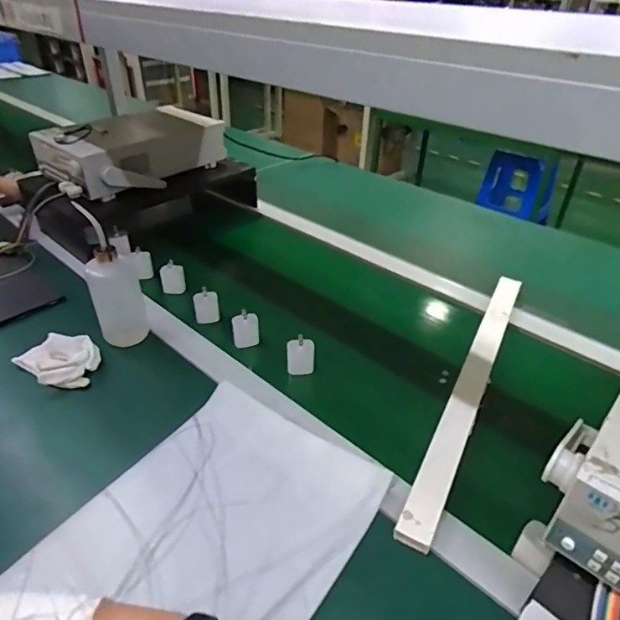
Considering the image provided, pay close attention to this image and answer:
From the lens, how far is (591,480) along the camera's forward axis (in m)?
0.349

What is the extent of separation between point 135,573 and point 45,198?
2.421 ft

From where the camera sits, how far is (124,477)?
0.560 meters

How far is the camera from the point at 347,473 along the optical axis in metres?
0.562

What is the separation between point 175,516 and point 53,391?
0.275 meters

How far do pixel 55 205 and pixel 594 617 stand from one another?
103.0cm

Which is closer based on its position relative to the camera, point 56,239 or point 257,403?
point 257,403

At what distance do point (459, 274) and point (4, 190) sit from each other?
1.087 metres

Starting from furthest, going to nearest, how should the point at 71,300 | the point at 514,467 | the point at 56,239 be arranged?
the point at 56,239 → the point at 71,300 → the point at 514,467

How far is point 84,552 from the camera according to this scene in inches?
20.07

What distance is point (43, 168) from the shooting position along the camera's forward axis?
3.262 feet

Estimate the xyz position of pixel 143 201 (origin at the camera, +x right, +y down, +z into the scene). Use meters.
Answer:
(-0.344, -0.225, 0.981)

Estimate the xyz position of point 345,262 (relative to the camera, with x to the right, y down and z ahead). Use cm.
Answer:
(8.8, -11.7, 116.9)

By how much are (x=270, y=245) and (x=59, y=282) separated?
47.6cm

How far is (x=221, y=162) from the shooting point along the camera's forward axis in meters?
1.130

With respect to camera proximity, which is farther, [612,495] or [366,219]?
[366,219]

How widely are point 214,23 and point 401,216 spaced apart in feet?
2.700

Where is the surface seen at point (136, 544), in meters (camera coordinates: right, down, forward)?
(-0.191, 0.258, 0.522)

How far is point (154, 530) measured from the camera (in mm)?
532

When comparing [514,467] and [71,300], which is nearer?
[514,467]

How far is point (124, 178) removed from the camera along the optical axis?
3.068 ft

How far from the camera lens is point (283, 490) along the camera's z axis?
0.563m

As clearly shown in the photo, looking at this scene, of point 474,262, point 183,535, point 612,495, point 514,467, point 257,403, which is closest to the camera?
point 612,495
